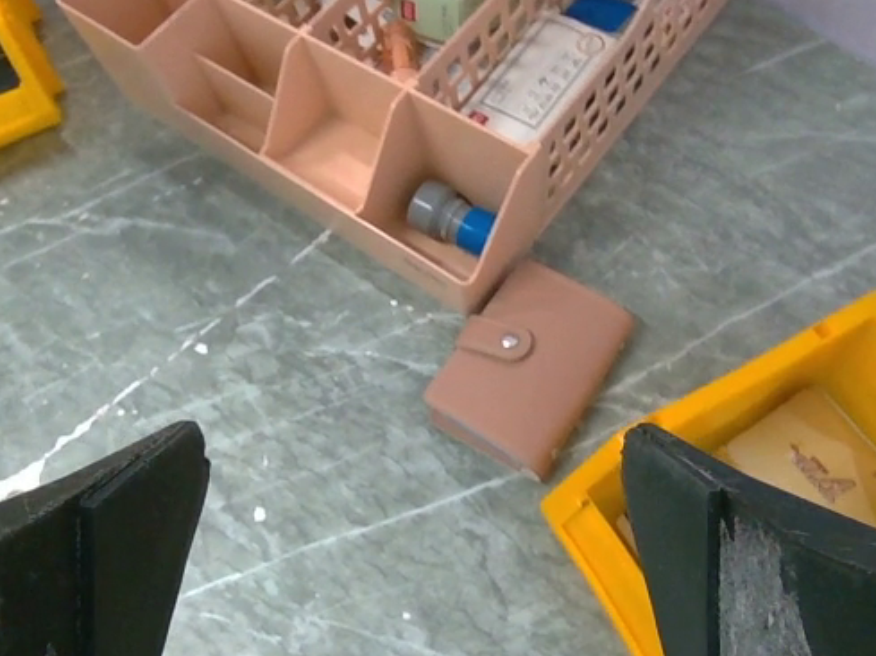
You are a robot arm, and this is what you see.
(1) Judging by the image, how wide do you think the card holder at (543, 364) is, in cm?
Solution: 8
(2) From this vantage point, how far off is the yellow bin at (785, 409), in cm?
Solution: 36
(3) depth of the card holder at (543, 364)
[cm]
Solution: 38
